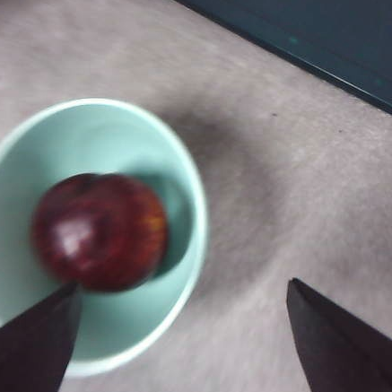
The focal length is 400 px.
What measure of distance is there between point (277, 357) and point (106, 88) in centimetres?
18.3

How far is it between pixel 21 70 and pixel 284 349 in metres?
0.240

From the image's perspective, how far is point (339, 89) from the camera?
0.211m

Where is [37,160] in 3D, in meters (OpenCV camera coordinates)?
(-0.079, -0.018, 0.201)

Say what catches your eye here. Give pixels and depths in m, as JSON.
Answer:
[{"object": "plum", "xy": [101, 230], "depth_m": 0.173}, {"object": "bowl", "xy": [7, 171], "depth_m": 0.192}]

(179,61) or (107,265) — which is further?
(179,61)

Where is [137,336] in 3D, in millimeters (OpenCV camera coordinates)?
(-26, 62, 177)

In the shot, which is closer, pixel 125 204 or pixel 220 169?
pixel 125 204

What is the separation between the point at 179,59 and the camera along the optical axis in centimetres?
24.1

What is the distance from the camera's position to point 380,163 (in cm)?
20.0

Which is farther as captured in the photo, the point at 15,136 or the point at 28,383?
the point at 15,136

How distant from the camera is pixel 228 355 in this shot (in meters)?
0.206

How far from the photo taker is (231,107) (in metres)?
0.227

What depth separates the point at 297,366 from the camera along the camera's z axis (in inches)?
7.74

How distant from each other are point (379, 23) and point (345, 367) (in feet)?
0.598

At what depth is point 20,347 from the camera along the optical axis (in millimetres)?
84

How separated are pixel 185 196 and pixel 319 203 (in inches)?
2.64

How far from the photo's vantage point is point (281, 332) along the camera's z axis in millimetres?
201
